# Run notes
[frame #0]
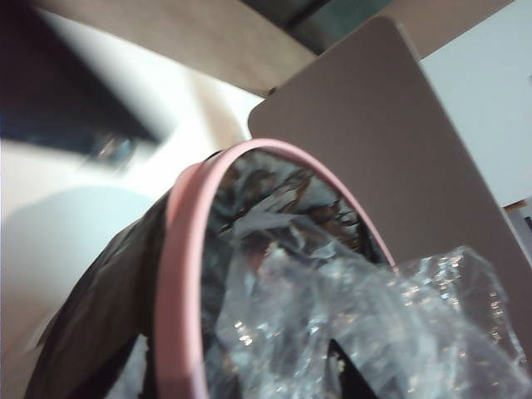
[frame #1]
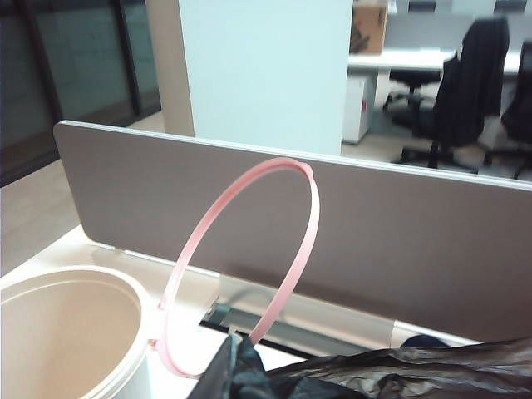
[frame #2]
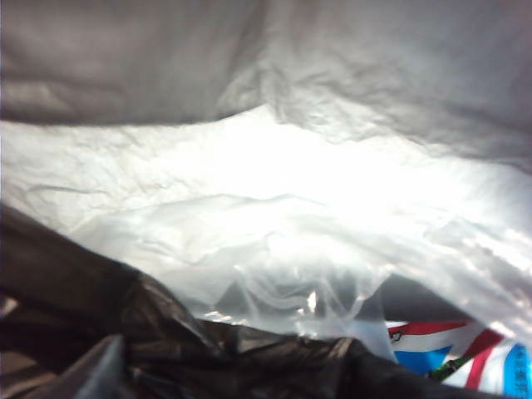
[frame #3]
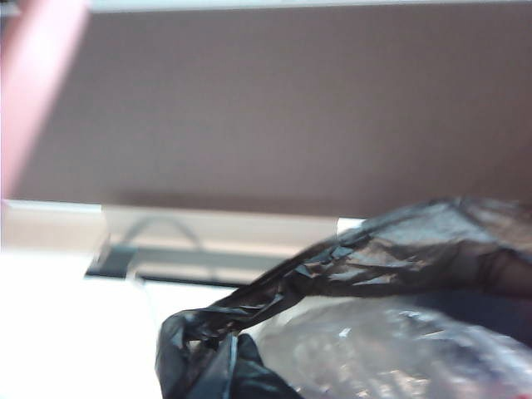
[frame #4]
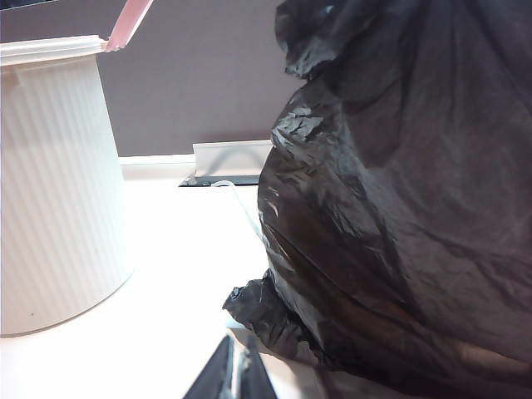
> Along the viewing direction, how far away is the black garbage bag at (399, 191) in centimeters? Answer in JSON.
{"answer_cm": 14.6}
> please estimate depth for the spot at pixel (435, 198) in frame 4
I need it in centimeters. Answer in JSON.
{"answer_cm": 13.8}
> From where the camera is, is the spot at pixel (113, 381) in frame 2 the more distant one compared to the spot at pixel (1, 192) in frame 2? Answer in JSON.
{"answer": false}
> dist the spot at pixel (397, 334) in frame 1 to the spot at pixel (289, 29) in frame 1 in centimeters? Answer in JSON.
{"answer_cm": 180.5}
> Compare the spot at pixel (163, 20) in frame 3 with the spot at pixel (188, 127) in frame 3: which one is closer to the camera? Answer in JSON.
{"answer": "spot at pixel (163, 20) in frame 3"}
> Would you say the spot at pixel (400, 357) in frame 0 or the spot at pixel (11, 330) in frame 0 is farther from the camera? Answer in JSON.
{"answer": "spot at pixel (11, 330) in frame 0"}
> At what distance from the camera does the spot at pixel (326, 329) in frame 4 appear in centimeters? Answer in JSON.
{"answer_cm": 23.8}
